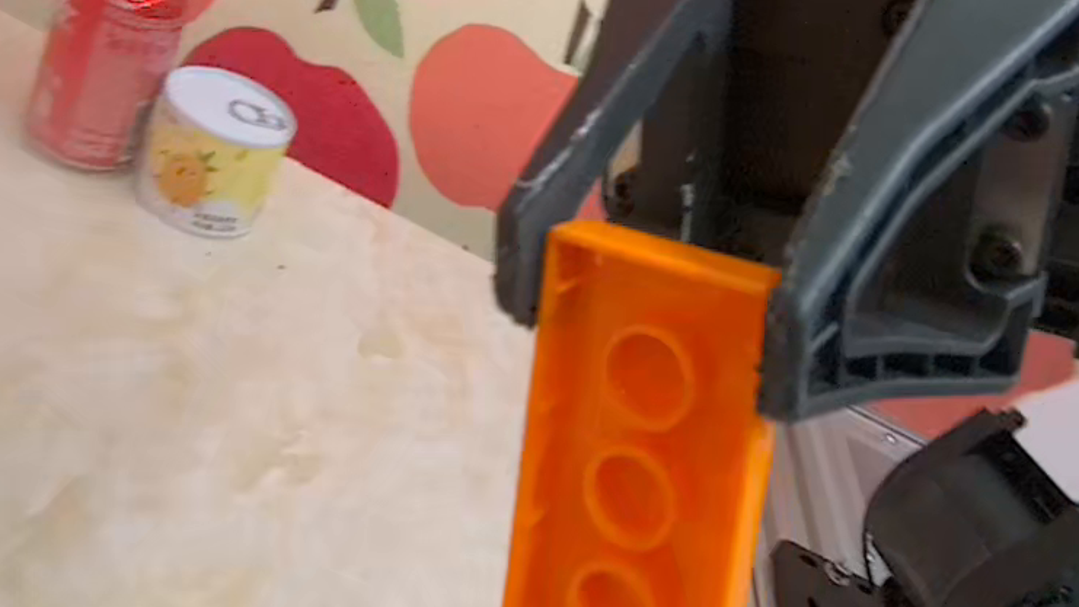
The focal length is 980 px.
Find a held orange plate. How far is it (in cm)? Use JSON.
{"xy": [637, 507], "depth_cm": 11.8}
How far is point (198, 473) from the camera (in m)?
0.41
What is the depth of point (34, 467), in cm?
38.0
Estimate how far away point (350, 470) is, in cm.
45.5
